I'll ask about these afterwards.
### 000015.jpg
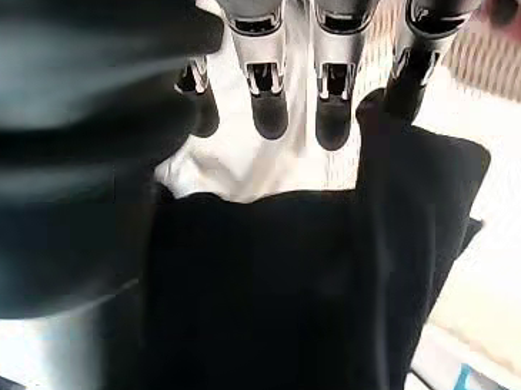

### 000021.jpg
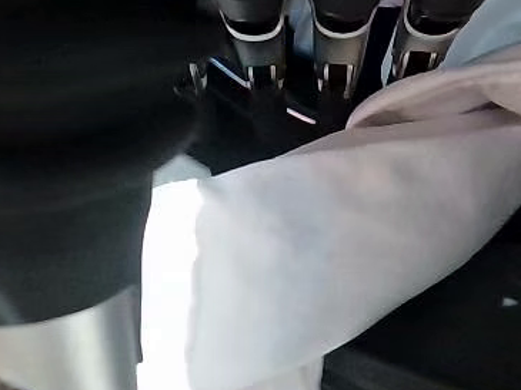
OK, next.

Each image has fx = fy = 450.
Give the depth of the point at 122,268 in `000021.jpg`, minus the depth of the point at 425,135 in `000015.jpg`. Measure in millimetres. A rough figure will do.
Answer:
-51 mm.
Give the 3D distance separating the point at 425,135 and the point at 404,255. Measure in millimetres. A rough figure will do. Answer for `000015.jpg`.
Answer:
Around 32 mm.
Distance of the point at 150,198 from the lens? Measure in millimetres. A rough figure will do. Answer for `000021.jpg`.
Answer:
Around 69 mm.
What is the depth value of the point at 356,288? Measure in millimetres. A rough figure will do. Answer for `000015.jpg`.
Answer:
Around 112 mm.
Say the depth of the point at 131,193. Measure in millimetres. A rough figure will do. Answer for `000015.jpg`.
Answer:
Around 67 mm.
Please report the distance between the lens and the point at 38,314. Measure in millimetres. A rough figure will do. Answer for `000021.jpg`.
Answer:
Around 66 mm.
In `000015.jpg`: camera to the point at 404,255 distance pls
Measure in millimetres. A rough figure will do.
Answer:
Around 113 mm.
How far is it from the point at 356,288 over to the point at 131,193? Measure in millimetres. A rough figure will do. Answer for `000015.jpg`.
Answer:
Around 67 mm.
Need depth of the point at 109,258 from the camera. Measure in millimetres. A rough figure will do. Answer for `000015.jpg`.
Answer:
Around 71 mm.
